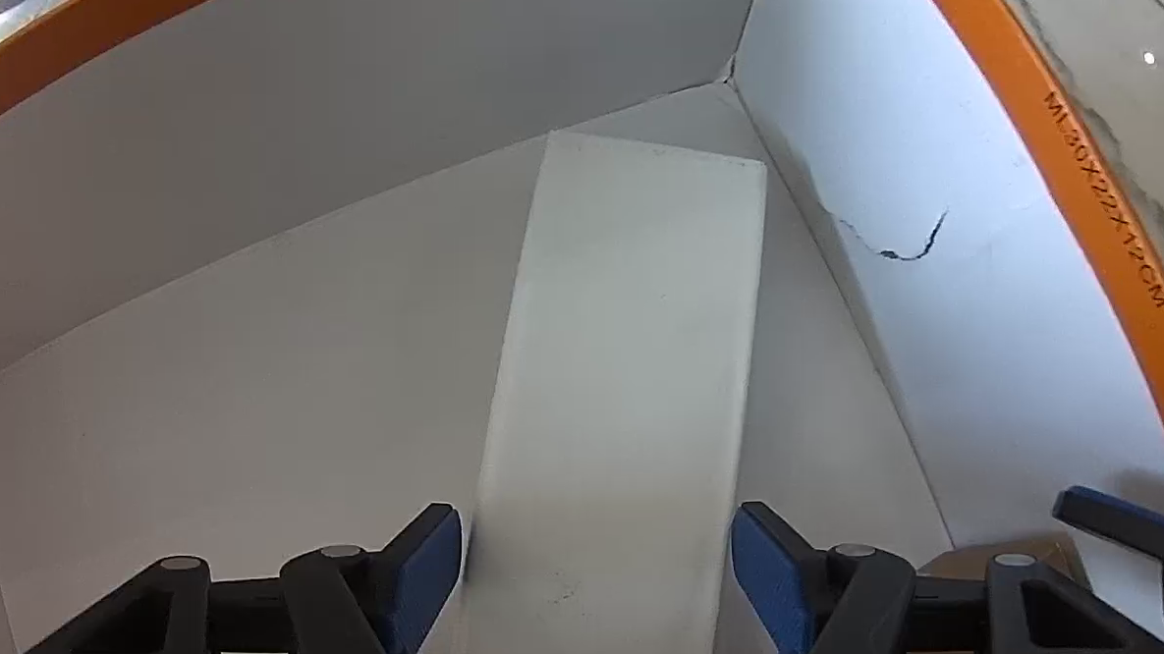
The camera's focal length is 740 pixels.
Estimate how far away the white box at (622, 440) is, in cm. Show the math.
Physical size ≈ 5.1 cm
Edges: (488, 422), (739, 456)
Size in the image = √((739 - 488)² + (456 - 422)²) = 253 px
Depth = focal length · physical size / size in the image = 740 · 5.1 / 253 = 14.9 cm
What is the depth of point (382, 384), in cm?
18.9
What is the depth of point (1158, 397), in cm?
10.0
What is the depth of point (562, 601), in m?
0.136
